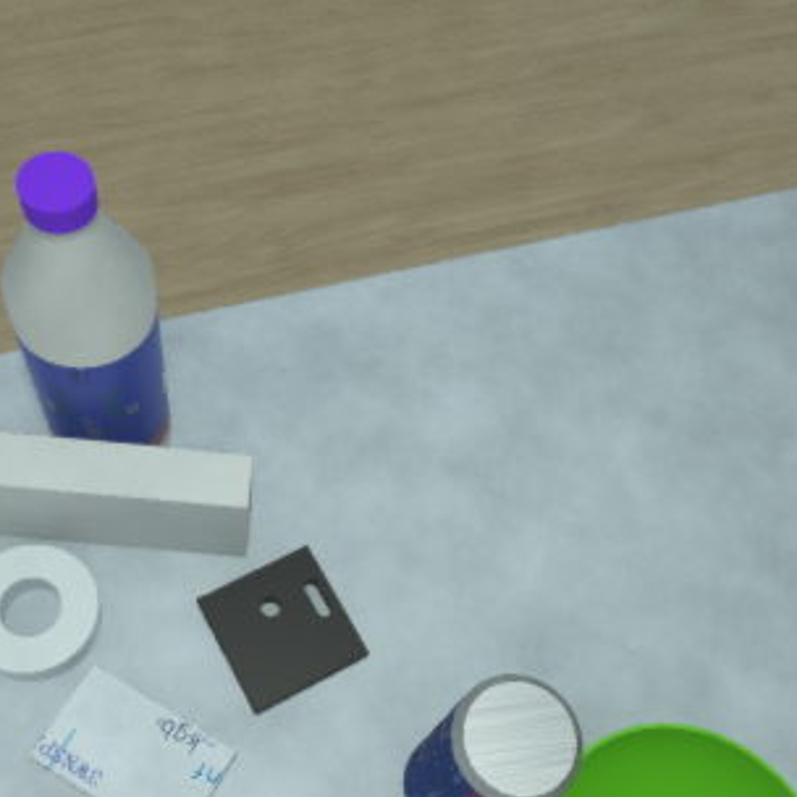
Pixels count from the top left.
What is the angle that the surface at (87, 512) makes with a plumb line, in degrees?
0
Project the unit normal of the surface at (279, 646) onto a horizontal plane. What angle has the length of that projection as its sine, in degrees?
0
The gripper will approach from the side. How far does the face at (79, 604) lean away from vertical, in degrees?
90
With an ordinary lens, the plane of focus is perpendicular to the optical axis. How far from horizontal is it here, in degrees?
30
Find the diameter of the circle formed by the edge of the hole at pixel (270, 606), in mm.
11
